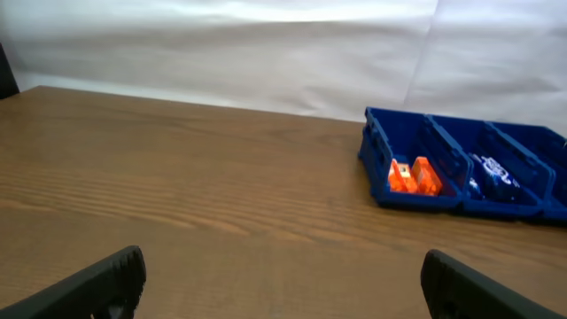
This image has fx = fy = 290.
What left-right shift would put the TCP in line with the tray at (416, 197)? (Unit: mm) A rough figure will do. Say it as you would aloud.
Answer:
one hundred fifty-eight millimetres right
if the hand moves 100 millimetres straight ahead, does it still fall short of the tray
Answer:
yes
